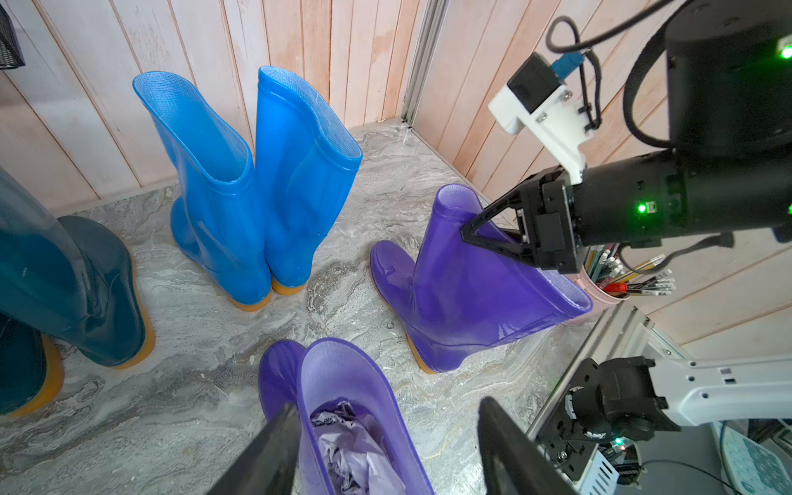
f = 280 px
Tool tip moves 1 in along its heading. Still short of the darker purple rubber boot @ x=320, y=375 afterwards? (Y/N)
Y
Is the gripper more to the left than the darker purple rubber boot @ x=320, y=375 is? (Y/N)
N
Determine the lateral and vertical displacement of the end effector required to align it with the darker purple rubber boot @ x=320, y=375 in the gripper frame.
left 2.0 in and down 3.0 in
